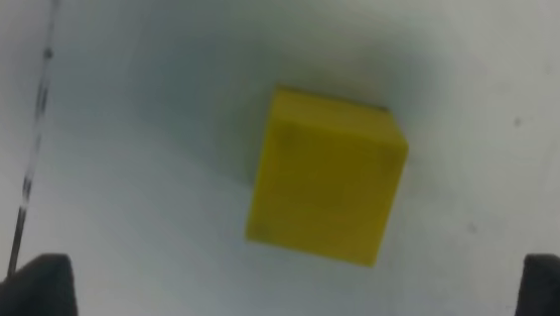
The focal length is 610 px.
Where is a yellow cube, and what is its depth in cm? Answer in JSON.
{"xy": [326, 178], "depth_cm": 14.9}
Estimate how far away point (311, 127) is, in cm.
14.6
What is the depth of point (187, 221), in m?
0.18
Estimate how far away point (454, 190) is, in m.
0.17
